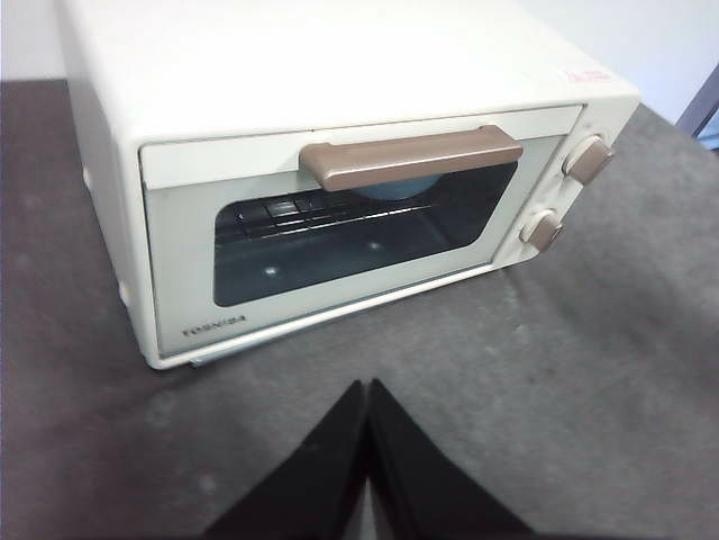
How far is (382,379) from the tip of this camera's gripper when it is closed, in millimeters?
284

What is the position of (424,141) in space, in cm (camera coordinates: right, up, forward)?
(3.1, 7.2, 28.5)

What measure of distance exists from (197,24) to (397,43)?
0.408 ft

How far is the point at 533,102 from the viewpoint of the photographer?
324 millimetres

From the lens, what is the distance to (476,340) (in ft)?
1.484

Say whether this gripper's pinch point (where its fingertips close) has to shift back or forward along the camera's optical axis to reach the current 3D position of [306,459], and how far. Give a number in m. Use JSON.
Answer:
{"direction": "back", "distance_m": 0.038}

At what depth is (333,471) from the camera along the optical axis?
8.1 cm

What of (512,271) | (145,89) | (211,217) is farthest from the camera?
(512,271)

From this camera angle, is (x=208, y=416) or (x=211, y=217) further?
(x=208, y=416)

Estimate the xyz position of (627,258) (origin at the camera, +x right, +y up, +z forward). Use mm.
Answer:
(300, 15, 593)

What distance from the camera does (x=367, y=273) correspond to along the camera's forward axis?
386 millimetres

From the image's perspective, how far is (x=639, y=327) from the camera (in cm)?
51.4

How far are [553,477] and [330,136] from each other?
29.4cm

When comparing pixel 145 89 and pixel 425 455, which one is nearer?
pixel 425 455

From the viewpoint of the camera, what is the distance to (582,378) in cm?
45.1

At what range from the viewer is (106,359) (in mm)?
361

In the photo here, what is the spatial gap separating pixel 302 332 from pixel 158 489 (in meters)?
0.152

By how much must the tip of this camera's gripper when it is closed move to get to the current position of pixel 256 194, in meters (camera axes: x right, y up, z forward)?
(-0.059, 0.070, 0.144)

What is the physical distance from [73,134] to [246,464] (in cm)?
38.9

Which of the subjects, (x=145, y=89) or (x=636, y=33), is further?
(x=636, y=33)

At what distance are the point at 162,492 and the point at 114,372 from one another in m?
0.093

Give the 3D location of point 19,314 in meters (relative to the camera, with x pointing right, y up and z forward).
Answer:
(-0.251, -0.031, 0.369)

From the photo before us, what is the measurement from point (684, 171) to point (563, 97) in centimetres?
57.5

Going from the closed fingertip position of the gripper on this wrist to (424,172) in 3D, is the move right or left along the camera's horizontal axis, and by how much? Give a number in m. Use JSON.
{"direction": "right", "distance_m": 0.029}

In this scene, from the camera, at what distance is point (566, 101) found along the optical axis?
0.340 meters

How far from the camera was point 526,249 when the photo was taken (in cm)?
47.9

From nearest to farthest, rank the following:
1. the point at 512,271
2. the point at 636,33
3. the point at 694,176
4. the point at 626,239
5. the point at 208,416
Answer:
the point at 208,416 < the point at 512,271 < the point at 626,239 < the point at 694,176 < the point at 636,33
